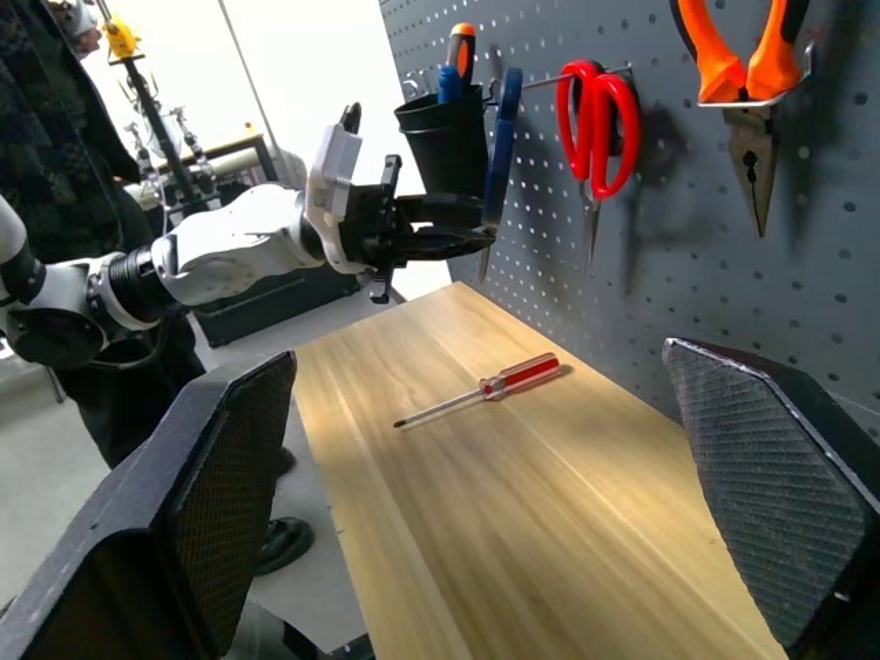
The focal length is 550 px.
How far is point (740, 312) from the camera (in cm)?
35.6
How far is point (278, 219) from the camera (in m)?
0.41
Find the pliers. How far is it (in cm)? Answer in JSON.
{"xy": [750, 92], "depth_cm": 24.8}
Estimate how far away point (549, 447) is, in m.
0.47
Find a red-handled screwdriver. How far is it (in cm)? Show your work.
Location: (539, 370)
Opposite edges: (397, 427), (558, 361)
Apparent size = sqrt((558 - 397)**2 + (427 - 361)**2) = 174 px
Real size ~ 17.9 cm
Distance = focal length * real size / apparent size = 550 * 17.9 / 174 = 56.6 cm
